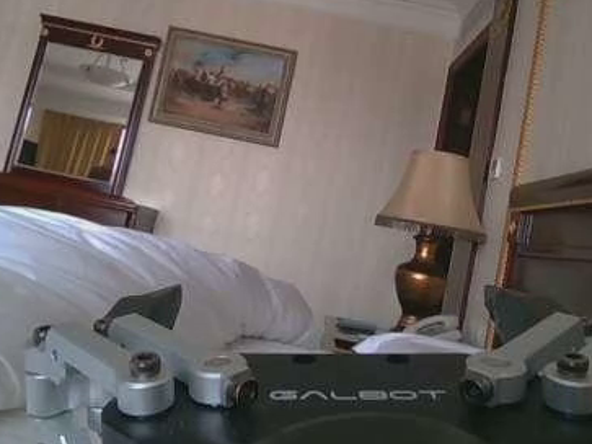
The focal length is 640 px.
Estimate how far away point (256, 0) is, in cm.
390.7
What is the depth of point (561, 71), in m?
2.05
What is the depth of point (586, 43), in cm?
189.4
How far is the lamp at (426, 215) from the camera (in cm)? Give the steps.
Real span ≈ 56.3 cm
Opposite edges: (414, 151), (443, 295)
Apparent span = √((443 - 414)² + (295 - 151)²) = 147 px
Depth = focal length × real span / apparent span = 640 × 56.3 / 147 = 245.1 cm
